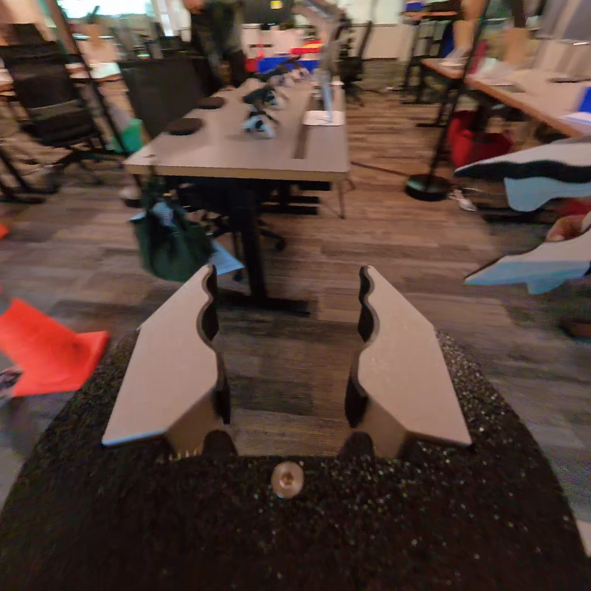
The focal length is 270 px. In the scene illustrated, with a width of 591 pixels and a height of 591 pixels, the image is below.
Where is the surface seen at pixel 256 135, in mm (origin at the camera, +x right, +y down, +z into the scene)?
(-158, -645, 1082)

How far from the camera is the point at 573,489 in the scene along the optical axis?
943mm

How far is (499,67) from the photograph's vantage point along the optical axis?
2.247 meters

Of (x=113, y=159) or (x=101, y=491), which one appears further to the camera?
(x=113, y=159)

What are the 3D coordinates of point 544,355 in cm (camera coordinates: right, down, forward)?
(117.3, 28.2, 130.2)

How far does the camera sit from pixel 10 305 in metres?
0.948

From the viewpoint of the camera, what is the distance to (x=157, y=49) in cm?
152.4

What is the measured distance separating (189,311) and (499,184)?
10.640 feet

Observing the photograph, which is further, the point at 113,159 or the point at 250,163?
the point at 113,159

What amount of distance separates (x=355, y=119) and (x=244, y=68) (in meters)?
2.411

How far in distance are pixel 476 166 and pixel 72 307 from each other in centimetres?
191.9

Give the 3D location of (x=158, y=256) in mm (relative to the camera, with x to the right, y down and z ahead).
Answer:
(-534, -153, 1034)

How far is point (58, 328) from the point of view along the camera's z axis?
1.127m

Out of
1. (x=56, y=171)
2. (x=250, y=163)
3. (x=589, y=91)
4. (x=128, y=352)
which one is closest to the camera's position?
(x=128, y=352)

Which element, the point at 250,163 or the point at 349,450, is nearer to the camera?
the point at 349,450

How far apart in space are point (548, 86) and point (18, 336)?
337.0 centimetres

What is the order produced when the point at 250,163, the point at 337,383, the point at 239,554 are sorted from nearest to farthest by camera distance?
the point at 239,554
the point at 250,163
the point at 337,383

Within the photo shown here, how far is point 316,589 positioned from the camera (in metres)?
0.039

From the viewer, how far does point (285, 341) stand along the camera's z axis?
1353mm

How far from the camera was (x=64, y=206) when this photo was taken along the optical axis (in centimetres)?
228.9

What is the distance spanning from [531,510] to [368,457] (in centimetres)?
3.0

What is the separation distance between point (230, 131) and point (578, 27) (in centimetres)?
319.3

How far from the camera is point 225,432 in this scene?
6.1cm
